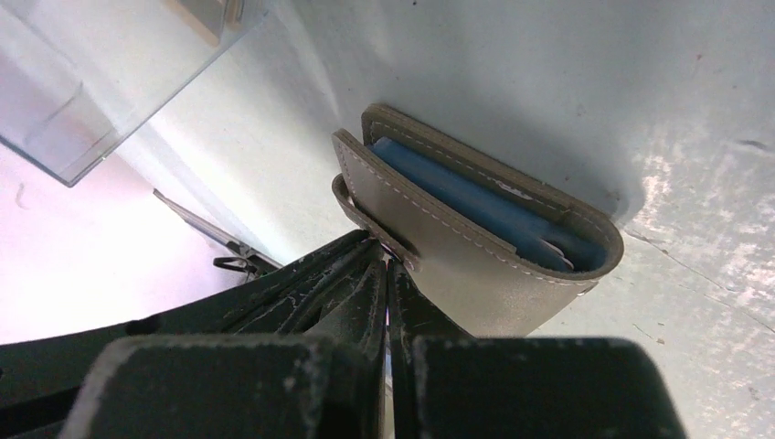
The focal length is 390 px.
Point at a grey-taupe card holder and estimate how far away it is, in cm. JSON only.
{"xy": [499, 293], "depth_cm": 10.1}
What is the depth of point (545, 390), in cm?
3.2
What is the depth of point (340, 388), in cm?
3.6
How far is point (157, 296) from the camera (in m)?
0.713
